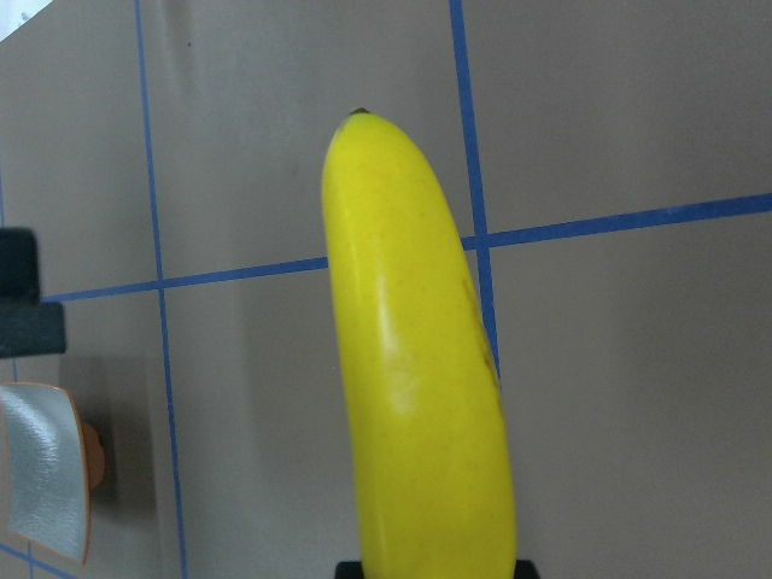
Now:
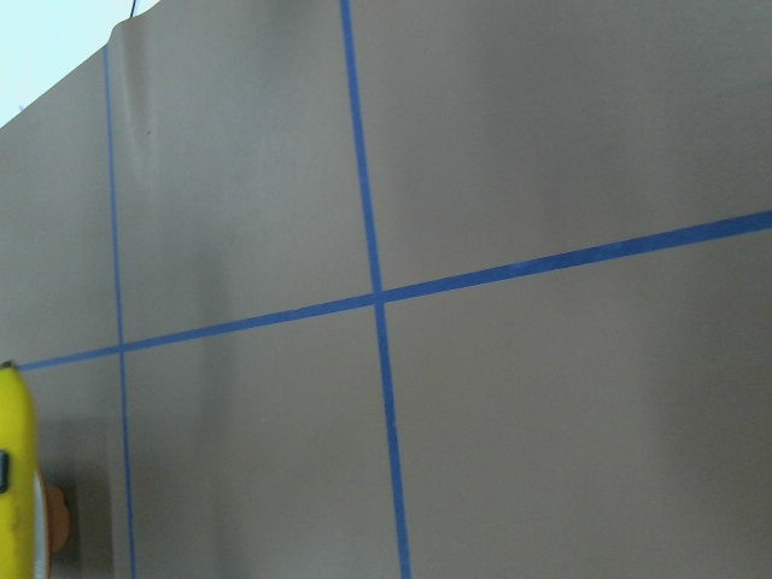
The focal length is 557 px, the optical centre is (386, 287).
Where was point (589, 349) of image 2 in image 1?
[755, 311]
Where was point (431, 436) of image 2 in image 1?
[542, 397]
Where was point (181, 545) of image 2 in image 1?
[235, 493]
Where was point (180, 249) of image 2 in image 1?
[231, 176]
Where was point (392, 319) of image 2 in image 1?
[496, 263]
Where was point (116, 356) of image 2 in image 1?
[155, 292]
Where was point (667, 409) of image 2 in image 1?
out of view
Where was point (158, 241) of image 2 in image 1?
[204, 167]
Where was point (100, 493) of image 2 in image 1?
[140, 435]
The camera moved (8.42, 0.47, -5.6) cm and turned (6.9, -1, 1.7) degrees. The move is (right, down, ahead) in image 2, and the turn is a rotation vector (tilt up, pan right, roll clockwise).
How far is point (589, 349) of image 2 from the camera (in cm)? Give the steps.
In image 1: (755, 311)
Lens distortion: small
With the camera's turn undone = (755, 311) rotated by (-6.9, 1, -1.7) degrees = (775, 368)
Shift in x = 775 − 589 = 186 px
Pixels from centre = 775 − 386 = 389 px
Depth = (focal length × move right − pixels from centre × move ahead) ÷ shift = (557 × 8.42 − 389 × (-5.6)) ÷ 186 = (4689.94 − (-2178.4)) ÷ 186 = 6868.34 ÷ 186 = 36.9 cm
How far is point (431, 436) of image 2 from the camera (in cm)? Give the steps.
In image 1: (542, 397)
Lens distortion: small
With the camera's turn undone = (542, 397) rotated by (-6.9, 1, -1.7) degrees = (562, 464)
Shift in x = 562 − 431 = 131 px
Pixels from centre = 562 − 386 = 176 px
Depth = (focal length × move right − pixels from centre × move ahead) ÷ shift = (557 × 8.42 − 176 × (-5.6)) ÷ 131 = (4689.94 − (-985.6)) ÷ 131 = 5675.54 ÷ 131 = 43.3 cm
